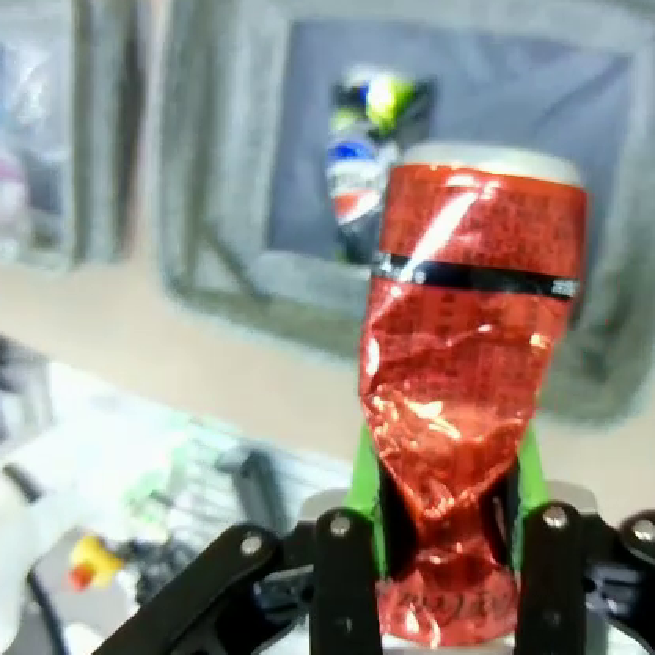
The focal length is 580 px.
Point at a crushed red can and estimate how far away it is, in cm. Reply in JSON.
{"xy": [483, 239], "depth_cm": 12.5}
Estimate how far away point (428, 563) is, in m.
0.134
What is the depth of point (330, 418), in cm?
41.0
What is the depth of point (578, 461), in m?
0.363
